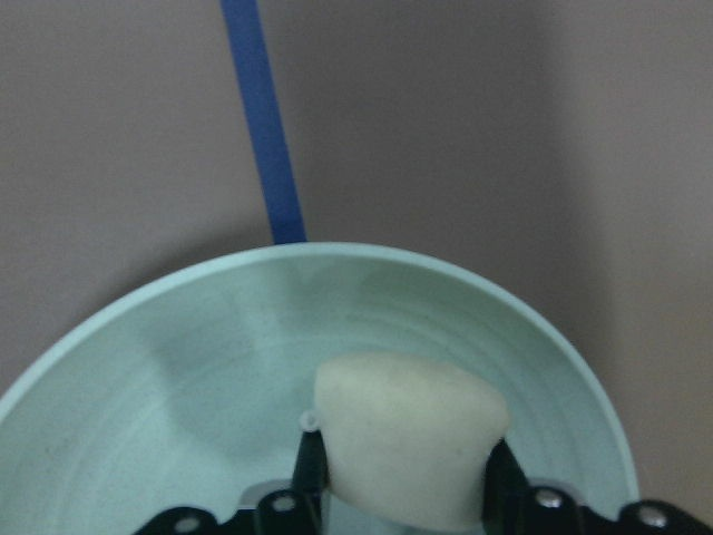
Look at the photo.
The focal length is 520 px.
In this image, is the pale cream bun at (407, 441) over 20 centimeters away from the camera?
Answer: No.
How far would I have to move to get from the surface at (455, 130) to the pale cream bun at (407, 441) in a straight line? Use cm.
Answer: 9.5
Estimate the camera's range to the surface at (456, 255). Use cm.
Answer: 16.8
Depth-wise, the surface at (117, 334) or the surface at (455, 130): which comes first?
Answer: surface at (117, 334)
